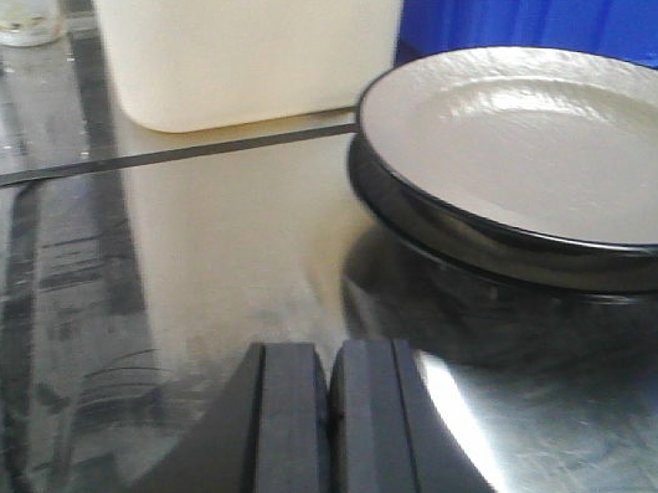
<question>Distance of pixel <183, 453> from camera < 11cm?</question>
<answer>Yes</answer>
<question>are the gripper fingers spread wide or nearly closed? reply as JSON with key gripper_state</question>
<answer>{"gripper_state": "nearly closed"}</answer>
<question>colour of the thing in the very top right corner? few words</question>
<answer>bright blue</answer>
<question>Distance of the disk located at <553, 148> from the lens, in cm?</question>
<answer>About 36.0cm</answer>
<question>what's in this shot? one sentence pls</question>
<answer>Gripper fingers in front of a shiny dark surface with round, dark-rimmed dishware on the right, a pale container at the back and part of something blue in the top right corner.</answer>
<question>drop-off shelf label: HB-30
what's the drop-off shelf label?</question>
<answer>The drop-off shelf label is HB-30.</answer>
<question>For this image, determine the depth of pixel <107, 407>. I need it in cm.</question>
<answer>About 27.0cm</answer>
